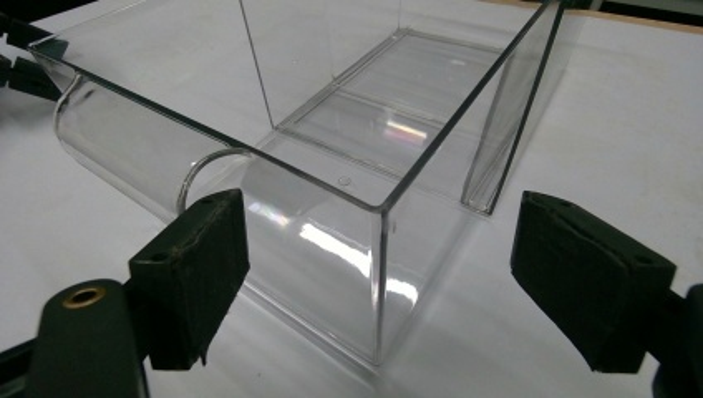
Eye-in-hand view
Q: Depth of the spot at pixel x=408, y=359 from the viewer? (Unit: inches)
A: roughly 5.8 in
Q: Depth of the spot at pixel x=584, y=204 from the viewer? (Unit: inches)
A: roughly 7.7 in
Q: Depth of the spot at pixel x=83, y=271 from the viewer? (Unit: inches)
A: roughly 7.3 in
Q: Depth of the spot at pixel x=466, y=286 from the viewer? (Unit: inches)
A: roughly 6.6 in
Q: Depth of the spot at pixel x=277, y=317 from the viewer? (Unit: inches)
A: roughly 6.4 in
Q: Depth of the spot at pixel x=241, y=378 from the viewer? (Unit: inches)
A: roughly 5.7 in
